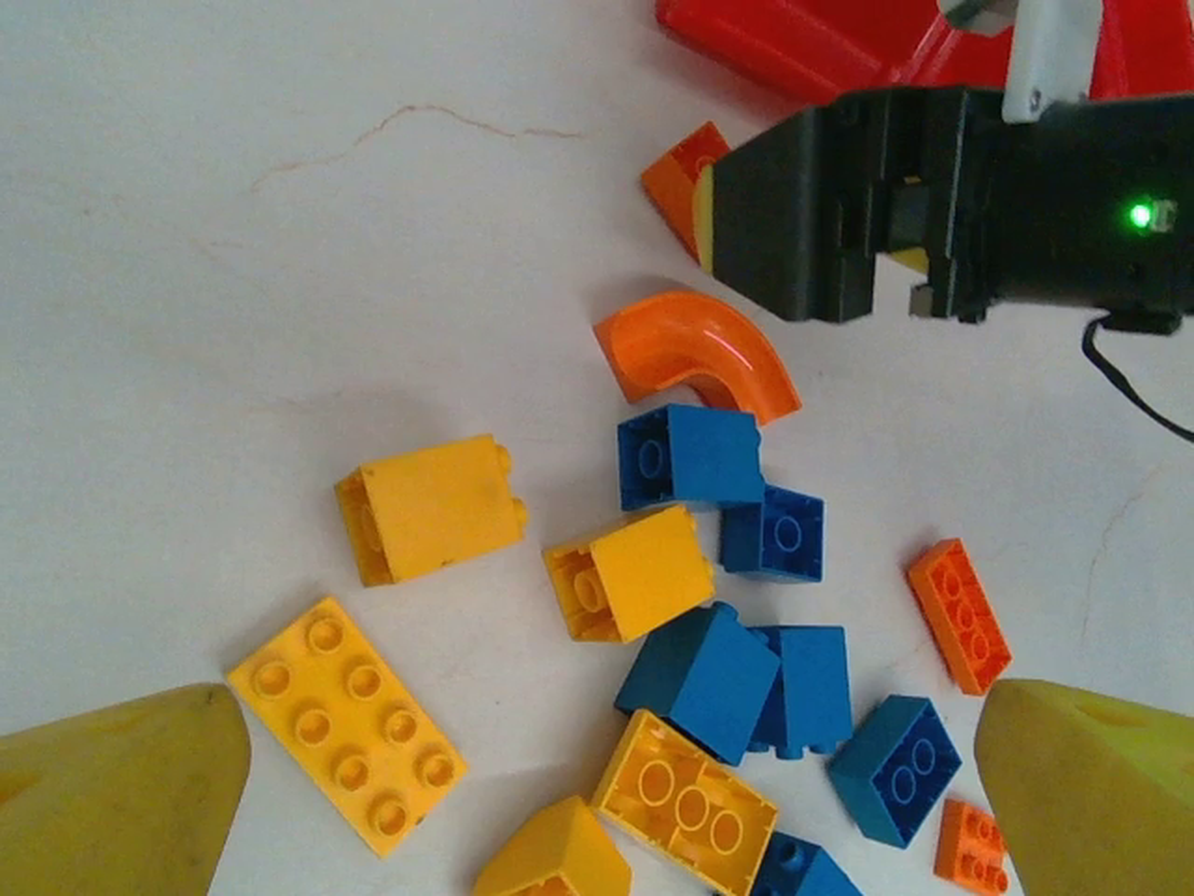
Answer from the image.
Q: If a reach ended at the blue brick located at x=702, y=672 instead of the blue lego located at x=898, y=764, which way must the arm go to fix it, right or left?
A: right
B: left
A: A: right
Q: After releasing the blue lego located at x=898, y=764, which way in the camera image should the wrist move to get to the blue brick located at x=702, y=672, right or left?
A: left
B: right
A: A: left
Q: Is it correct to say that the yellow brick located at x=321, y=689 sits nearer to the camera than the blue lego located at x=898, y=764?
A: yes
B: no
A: A: yes
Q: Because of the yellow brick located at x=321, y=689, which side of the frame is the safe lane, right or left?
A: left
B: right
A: B: right
